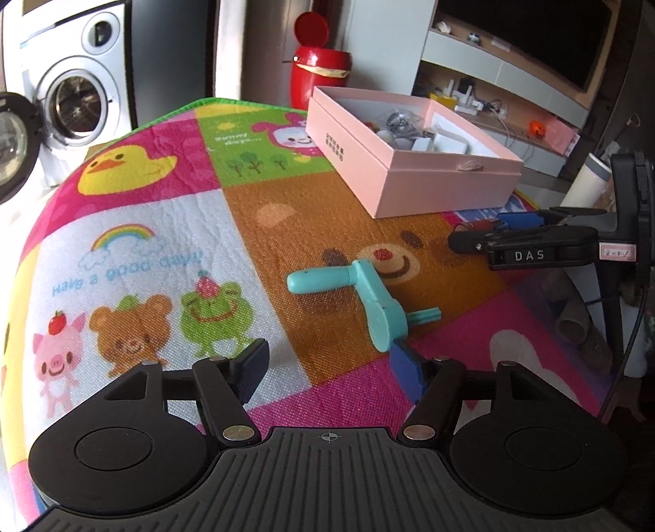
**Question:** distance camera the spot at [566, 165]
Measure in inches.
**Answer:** around 81.3 inches

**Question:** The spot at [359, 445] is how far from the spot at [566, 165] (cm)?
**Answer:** around 313.7 centimetres

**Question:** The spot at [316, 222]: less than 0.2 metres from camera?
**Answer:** no

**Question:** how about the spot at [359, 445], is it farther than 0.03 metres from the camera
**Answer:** yes

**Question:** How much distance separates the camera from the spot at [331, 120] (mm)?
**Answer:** around 303 millimetres

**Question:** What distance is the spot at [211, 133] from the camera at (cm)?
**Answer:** around 34.8 centimetres

